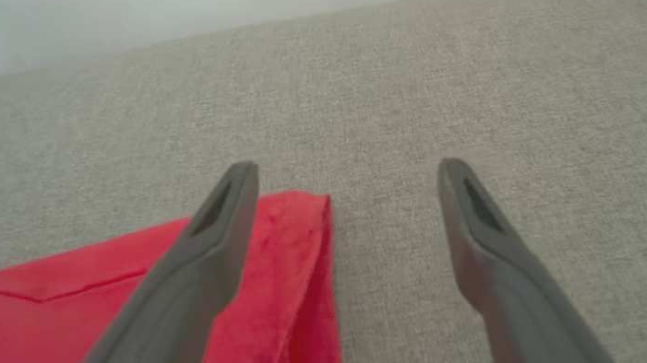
What's the depth of the spot at 235,243 in this frame?
1: 9 centimeters
2: 5 centimeters
Answer: 1
Looking at this photo, what's the depth of the spot at 180,305?
1: 14 centimeters
2: 7 centimeters
3: 4 centimeters
Answer: 2
Depth of the spot at 30,236 from the viewer?
1: 19 centimeters
2: 40 centimeters
Answer: 1
Give me the range from the camera to the spot at 164,169.
1: 83 centimeters
2: 41 centimeters
3: 167 centimeters
4: 20 centimeters
Answer: 4
Which has the larger distance to the camera, the spot at 334,186 or the spot at 9,45?
1: the spot at 334,186
2: the spot at 9,45
Answer: 2
How distant is the spot at 235,243 from the spot at 164,169?
1: 8 centimeters
2: 12 centimeters
3: 18 centimeters
Answer: 2
Report the depth value at the spot at 319,84.
1: 23 centimeters
2: 32 centimeters
Answer: 1
